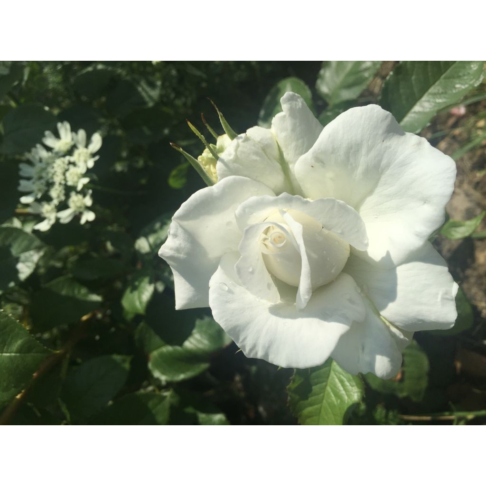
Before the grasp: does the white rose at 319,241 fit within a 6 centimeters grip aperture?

no

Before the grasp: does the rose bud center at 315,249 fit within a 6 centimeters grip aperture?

yes

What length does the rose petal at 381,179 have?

Best guess, 4.3 centimeters.

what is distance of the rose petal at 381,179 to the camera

18.9 centimeters from the camera.

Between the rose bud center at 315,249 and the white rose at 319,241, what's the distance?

Looks like 0.3 centimeters.

